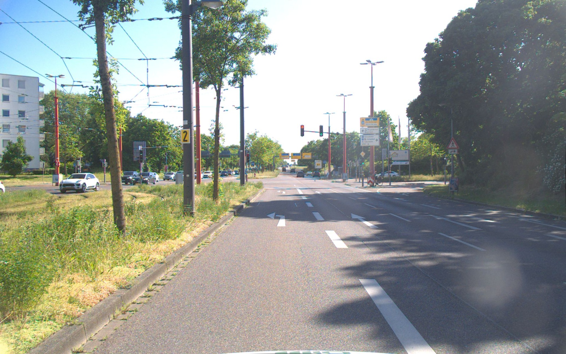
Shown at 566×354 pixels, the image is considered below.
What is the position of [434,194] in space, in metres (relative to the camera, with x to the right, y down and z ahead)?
(10.50, 1.38, 34.06)

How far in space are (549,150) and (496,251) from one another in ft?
65.9

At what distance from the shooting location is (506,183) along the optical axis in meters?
30.1

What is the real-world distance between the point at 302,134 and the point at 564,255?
4147 centimetres

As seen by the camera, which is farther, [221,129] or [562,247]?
[221,129]

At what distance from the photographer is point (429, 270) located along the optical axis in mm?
7778

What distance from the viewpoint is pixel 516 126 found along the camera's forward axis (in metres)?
30.4

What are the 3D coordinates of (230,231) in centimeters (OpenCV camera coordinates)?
(-150, 143, 1242)

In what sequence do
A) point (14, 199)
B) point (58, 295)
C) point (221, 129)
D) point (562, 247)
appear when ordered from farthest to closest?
point (14, 199)
point (221, 129)
point (562, 247)
point (58, 295)

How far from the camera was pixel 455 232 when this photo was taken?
13069 mm

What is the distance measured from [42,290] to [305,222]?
10842 millimetres

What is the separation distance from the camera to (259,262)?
8143 mm

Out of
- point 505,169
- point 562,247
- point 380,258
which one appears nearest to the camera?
point 380,258

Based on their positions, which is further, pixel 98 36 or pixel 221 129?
pixel 221 129

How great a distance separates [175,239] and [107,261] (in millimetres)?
2488

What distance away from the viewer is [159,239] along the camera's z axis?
28.9ft

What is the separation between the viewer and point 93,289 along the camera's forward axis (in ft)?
16.4

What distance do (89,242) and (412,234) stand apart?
809 cm

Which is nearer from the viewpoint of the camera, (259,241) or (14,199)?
(259,241)

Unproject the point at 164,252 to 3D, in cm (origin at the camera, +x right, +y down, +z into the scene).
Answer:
(-204, 123, 786)

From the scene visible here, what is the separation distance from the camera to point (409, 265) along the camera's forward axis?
8236mm

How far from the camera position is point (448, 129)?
3365cm

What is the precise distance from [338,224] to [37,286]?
10.8 meters
